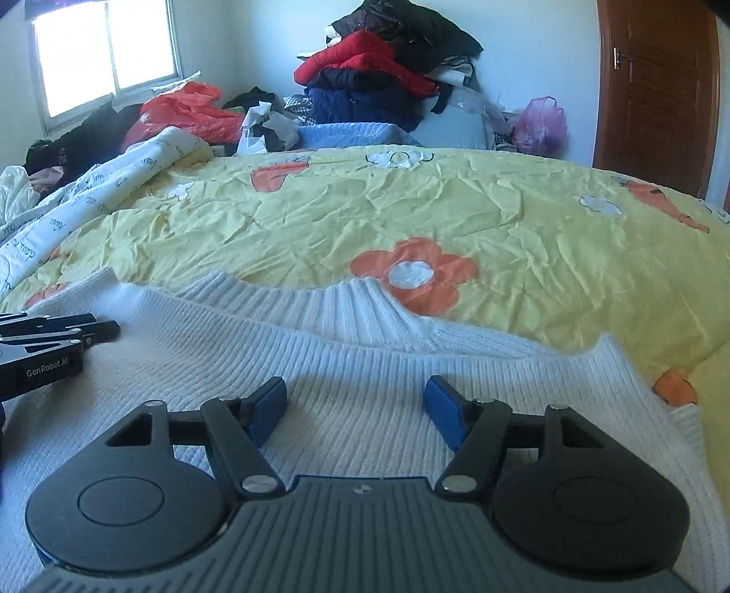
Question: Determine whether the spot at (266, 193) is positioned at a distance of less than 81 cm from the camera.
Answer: Yes

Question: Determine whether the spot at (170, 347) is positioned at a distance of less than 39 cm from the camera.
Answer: Yes

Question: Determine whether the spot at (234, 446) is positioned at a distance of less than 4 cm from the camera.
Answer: No

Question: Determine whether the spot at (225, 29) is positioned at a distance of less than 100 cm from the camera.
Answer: No

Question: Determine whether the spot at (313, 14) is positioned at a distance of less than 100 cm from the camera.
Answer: No

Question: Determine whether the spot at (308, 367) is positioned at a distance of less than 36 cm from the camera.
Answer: Yes

